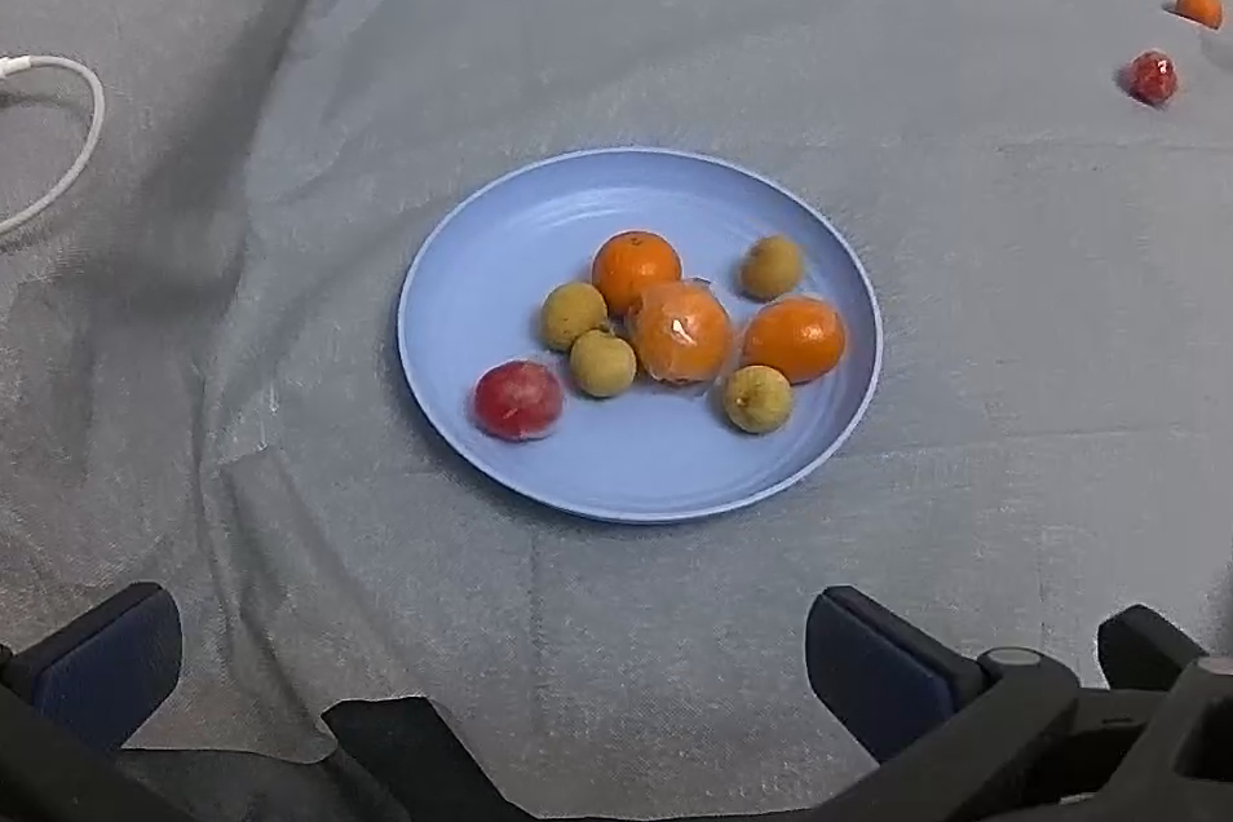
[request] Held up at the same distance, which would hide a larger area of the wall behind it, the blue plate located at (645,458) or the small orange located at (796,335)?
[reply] the blue plate
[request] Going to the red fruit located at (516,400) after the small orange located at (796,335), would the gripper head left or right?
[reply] left
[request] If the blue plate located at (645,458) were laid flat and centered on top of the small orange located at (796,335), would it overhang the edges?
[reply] yes
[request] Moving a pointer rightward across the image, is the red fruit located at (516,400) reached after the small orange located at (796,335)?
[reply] no
